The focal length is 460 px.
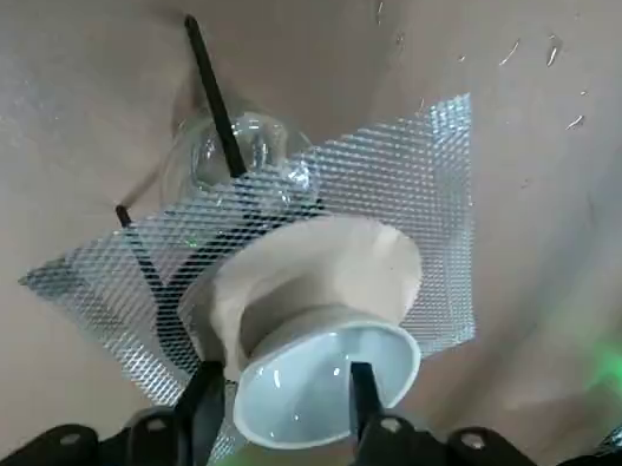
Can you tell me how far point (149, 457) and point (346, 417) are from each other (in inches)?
3.71

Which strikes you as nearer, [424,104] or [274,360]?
[274,360]

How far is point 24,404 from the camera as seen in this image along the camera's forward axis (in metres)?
0.324

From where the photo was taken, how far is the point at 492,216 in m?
0.371

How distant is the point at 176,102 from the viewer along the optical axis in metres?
0.229

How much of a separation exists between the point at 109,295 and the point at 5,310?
0.192 metres

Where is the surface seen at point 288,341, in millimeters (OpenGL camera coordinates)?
(-7, -33, -137)

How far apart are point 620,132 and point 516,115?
0.116 metres

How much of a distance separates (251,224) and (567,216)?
0.369 meters

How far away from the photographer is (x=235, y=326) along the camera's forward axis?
14.9cm

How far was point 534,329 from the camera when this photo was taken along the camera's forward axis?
1.726 ft

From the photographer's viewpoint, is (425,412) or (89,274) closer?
(89,274)

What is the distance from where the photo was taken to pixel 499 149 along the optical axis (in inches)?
12.83

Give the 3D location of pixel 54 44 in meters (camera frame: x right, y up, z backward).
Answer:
(-0.110, 0.081, -0.196)

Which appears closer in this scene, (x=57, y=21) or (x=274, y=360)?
(x=274, y=360)

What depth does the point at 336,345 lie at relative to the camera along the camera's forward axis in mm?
156

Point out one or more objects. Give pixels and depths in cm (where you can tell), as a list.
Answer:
- white crucible (322, 375): 16.1 cm
- wire mesh stand (434, 205)

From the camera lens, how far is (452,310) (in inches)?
7.42
